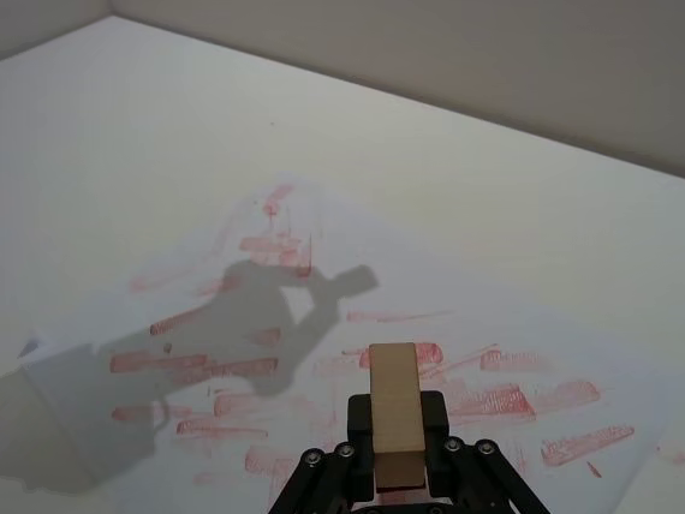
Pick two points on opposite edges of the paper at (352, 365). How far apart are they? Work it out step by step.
Real size ≈ 29.6 cm
Endpoints: (43, 393), (613, 342)
Size in the image = √((613 - 43)² + (393 - 342)²) = 572 px
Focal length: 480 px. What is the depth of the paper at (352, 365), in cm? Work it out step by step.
Depth = focal length × real size / size in the image = 480 × 29.6 / 572 = 24.8 cm
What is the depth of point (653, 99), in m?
0.28
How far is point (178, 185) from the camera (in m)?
0.36
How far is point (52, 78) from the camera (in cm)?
53.5
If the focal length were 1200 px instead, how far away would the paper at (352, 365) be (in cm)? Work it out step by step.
Depth = focal length × real size / size in the image = 1200 × 29.6 / 572 = 62.1 cm
